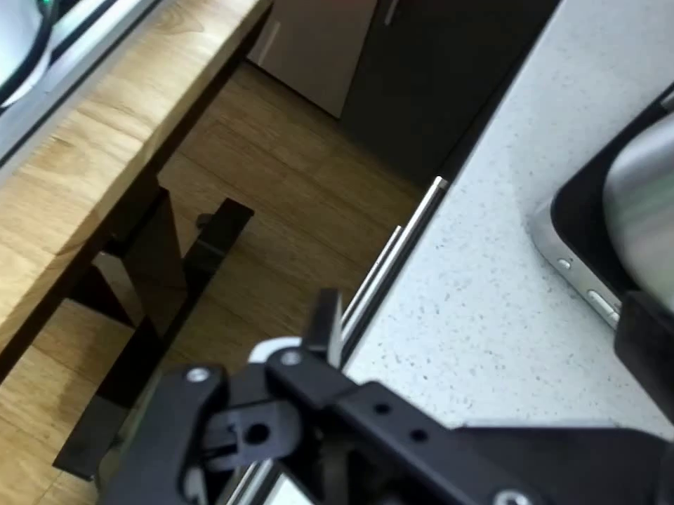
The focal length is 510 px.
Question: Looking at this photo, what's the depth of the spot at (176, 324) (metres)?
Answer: 1.115 metres

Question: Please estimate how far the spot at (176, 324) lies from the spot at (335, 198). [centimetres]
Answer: 52.7 centimetres

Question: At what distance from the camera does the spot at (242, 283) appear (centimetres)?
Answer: 127.0 centimetres

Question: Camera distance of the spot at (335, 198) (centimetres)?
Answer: 139.7 centimetres

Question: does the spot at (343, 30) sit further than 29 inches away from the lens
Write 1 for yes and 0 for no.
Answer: 1

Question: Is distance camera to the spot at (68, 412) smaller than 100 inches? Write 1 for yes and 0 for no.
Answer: 1

